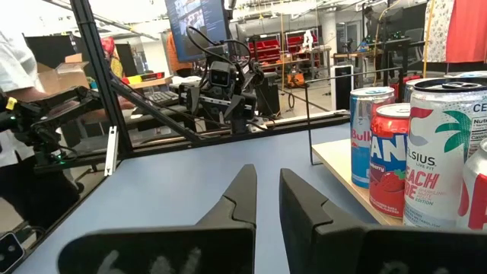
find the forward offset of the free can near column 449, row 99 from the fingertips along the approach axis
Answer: 82 mm
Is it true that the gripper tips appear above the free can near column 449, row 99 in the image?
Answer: no
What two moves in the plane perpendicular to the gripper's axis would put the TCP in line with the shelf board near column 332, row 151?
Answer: right: 159 mm, then down: 139 mm
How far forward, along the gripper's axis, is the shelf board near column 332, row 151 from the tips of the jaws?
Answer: 349 mm
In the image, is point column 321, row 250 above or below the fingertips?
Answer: below
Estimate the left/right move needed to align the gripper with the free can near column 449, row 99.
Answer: right: 138 mm
